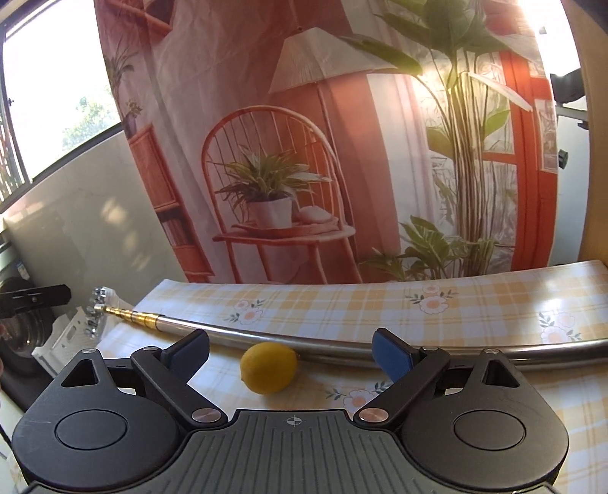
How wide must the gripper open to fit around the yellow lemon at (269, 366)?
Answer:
Roughly 5.8 cm.
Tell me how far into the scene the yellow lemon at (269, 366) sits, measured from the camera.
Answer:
Roughly 27.3 cm.
